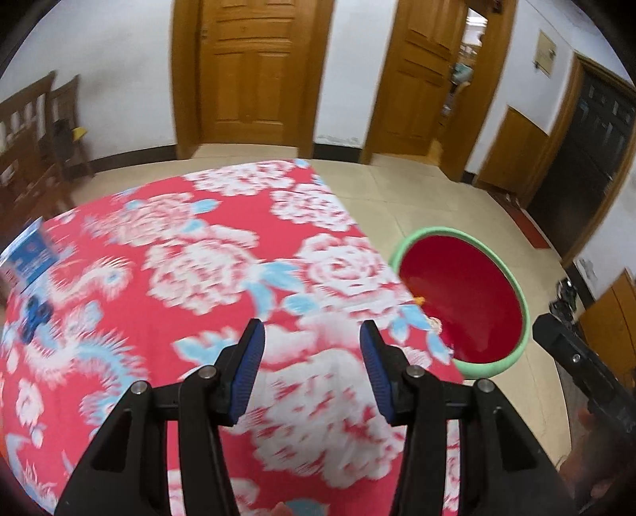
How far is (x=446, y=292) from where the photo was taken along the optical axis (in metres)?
0.447

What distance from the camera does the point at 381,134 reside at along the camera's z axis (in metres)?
1.768

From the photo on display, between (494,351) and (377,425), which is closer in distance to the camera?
(377,425)

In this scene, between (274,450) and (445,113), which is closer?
(274,450)

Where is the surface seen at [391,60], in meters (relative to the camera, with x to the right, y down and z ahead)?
(0.483, -1.273, 1.091)

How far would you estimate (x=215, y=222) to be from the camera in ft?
0.931

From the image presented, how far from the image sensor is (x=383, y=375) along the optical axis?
0.079 metres

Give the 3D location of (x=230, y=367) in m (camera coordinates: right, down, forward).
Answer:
(-0.031, 0.038, 0.080)

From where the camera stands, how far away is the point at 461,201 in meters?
1.600

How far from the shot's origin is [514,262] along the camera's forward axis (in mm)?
1227

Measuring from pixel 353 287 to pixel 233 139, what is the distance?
1865 mm

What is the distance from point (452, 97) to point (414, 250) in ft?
10.451

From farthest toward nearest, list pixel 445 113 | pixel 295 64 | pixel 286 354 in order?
pixel 445 113
pixel 295 64
pixel 286 354

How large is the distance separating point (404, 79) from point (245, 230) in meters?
1.931

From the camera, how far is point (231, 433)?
140 mm

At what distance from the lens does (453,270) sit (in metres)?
0.407

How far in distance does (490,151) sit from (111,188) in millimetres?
3015
